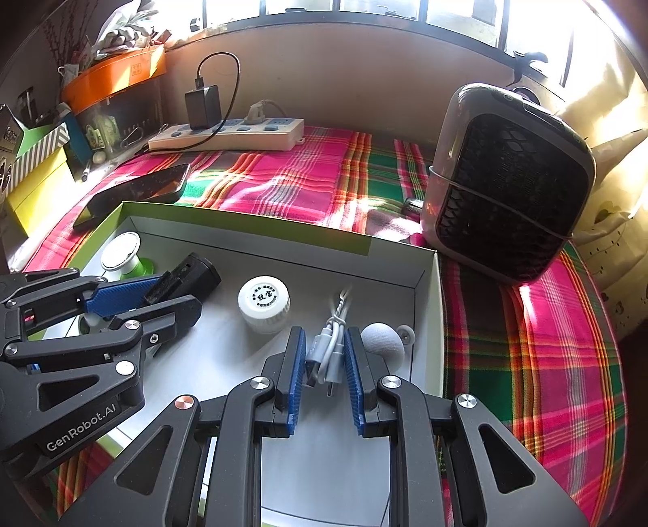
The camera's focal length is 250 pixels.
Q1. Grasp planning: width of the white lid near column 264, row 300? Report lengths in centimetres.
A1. 2.6 centimetres, roughly.

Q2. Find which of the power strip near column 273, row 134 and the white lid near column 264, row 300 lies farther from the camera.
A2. The more distant is the power strip.

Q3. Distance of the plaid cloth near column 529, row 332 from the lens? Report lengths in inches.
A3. It's roughly 5.3 inches from the lens.

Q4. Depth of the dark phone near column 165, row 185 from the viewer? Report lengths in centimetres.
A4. Maybe 21.5 centimetres.

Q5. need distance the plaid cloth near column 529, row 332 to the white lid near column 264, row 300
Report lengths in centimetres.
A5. About 18.7 centimetres.

